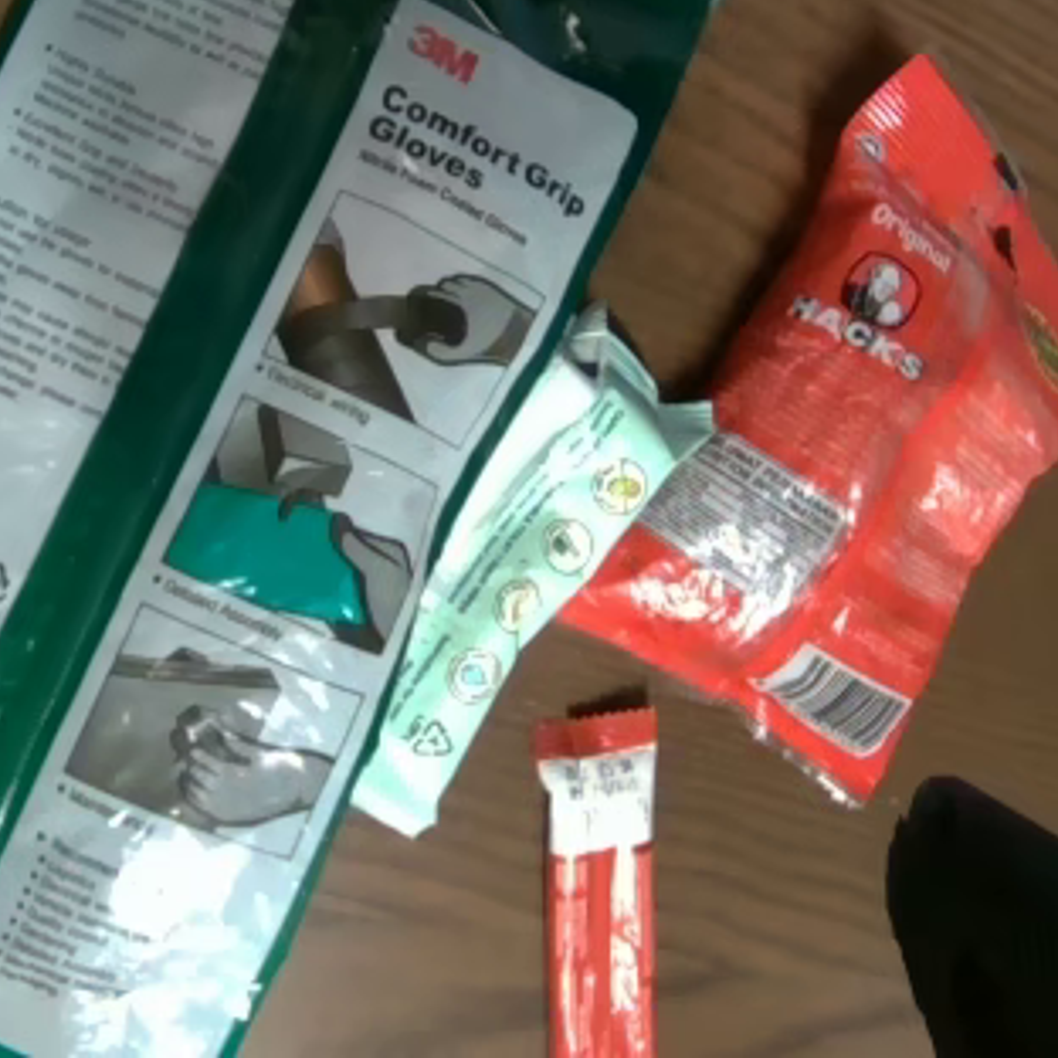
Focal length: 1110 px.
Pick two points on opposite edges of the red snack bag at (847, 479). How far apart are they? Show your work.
Actual size ≈ 15.3 cm
Endpoints: (717, 692), (1021, 195)
Size in the image = √((1021 - 717)² + (692 - 195)²) = 583 px
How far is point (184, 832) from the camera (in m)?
0.229
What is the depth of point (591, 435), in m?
0.254
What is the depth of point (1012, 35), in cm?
31.1
